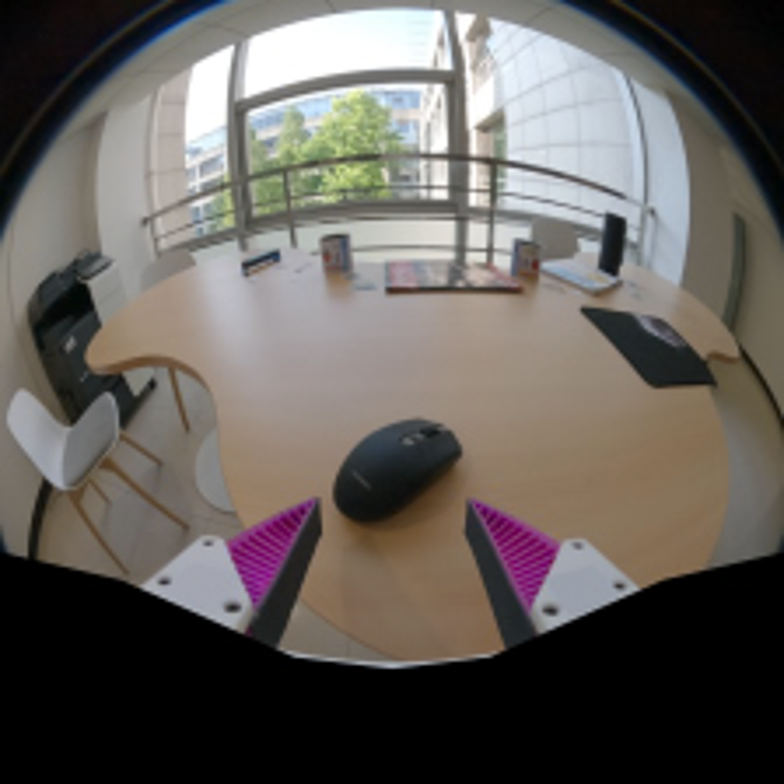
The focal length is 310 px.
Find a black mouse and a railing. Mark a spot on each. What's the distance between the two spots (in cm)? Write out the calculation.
Black mouse: pixel (386, 470), depth: about 20.7 cm
Railing: pixel (299, 201), depth: about 167.1 cm
Gap across the image: about 144.3 cm
Depth gap = 167.1 - 20.7 = 146.4 cm
Straight-line distance = sqrt(gap across the image^2 + depth gap^2) = sqrt(144.3^2 + 146.4^2) = 205.6 cm
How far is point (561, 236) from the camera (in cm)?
130.6
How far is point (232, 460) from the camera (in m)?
0.258
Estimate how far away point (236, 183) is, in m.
1.529
